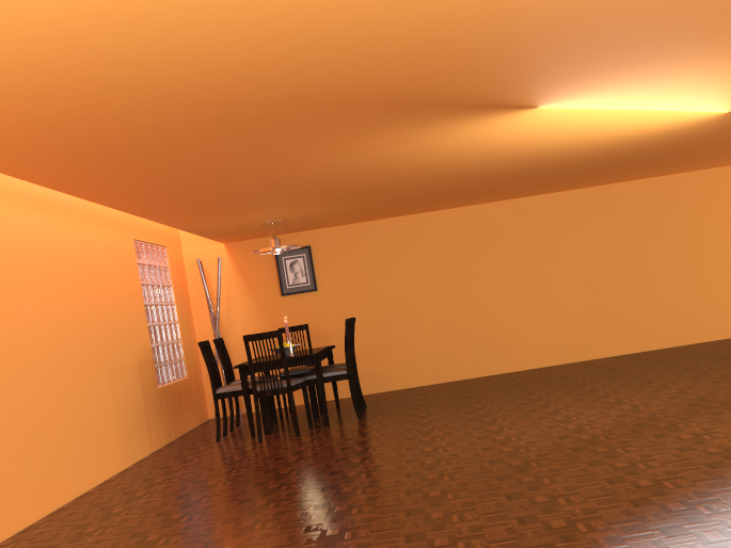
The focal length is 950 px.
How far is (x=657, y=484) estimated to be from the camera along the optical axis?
3.62 meters

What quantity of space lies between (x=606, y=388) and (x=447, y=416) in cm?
121

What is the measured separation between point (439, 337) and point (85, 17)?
23.6 ft

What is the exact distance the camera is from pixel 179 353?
886 cm

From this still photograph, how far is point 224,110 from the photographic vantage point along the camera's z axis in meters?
3.80

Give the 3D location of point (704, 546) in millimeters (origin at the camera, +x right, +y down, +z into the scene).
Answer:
(1014, 814, 2738)

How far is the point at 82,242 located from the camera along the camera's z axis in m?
6.65

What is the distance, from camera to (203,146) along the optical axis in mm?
4462

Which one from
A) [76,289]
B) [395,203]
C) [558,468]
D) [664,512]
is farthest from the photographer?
[395,203]

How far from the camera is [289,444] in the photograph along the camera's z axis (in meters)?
6.62

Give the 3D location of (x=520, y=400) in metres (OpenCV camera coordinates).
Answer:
(1.16, 0.95, 7.00)

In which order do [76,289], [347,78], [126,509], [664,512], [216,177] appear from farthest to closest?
[76,289]
[216,177]
[126,509]
[347,78]
[664,512]

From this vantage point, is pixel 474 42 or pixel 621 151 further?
pixel 621 151

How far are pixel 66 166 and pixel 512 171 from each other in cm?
366

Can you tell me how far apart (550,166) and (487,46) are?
156 inches

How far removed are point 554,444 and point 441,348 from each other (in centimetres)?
455

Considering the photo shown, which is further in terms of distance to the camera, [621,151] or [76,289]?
[621,151]

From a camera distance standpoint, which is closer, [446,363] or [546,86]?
[546,86]

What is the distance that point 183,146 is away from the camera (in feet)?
14.4

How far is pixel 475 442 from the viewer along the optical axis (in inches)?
211

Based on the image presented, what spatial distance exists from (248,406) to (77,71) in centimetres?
461

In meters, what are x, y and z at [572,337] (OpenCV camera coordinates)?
(2.08, 0.64, 9.38)

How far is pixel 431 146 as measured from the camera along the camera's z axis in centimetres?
543
